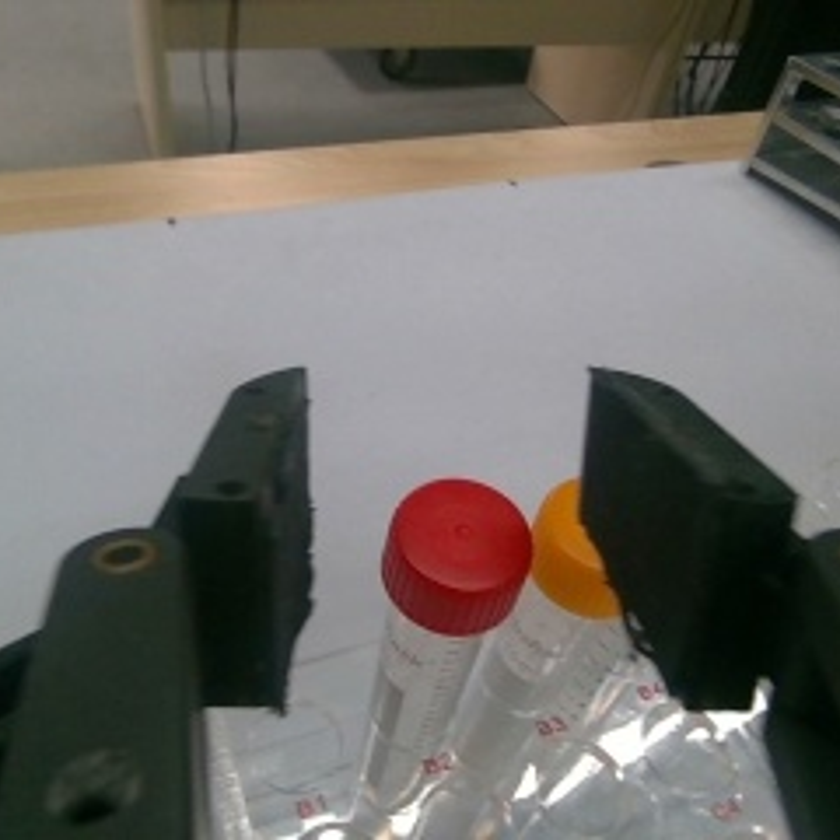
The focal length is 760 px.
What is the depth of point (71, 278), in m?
0.35
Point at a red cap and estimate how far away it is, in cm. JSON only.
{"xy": [456, 558], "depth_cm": 10.6}
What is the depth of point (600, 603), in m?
0.12
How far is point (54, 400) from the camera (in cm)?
29.3
